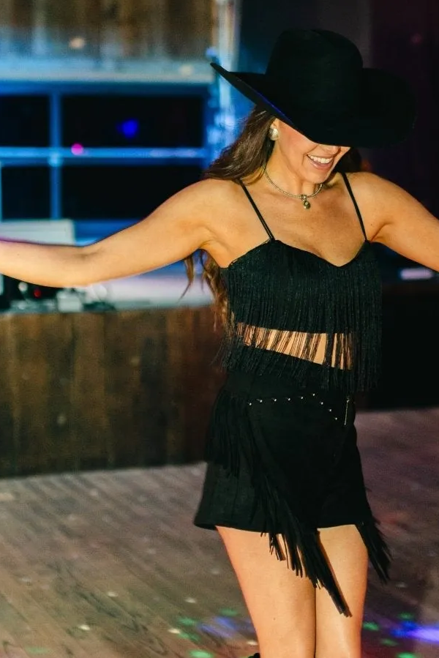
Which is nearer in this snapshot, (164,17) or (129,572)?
(129,572)

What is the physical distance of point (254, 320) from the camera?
89.8 inches

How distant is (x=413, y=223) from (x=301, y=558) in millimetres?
660

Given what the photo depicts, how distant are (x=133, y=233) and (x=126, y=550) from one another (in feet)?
8.97

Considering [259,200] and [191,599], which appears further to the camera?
[191,599]

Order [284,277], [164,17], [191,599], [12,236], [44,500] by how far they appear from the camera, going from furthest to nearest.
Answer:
[164,17] > [12,236] > [44,500] > [191,599] > [284,277]

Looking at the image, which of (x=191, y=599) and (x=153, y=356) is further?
(x=153, y=356)

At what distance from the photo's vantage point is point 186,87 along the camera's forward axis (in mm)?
10085

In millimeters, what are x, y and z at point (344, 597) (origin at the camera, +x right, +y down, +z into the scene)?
(218, 468, 2322)

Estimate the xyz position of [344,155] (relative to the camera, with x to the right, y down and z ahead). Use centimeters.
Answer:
(23, -32, 241)

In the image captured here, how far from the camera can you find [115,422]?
20.2 feet

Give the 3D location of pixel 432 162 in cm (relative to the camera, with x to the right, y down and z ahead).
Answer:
(130, -102, 806)

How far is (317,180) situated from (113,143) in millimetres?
7865

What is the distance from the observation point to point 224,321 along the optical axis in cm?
239

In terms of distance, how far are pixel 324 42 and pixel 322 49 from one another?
16mm

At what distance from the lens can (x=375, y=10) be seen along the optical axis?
8564 mm

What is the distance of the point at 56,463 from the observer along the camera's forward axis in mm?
6116

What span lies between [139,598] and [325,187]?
2.26m

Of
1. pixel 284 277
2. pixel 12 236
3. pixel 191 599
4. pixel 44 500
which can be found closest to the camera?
pixel 284 277

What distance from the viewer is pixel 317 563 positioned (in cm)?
225

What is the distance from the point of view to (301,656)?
7.43 feet

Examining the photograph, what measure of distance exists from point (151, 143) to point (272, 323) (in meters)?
7.97

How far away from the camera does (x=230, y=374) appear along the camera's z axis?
2.37 m
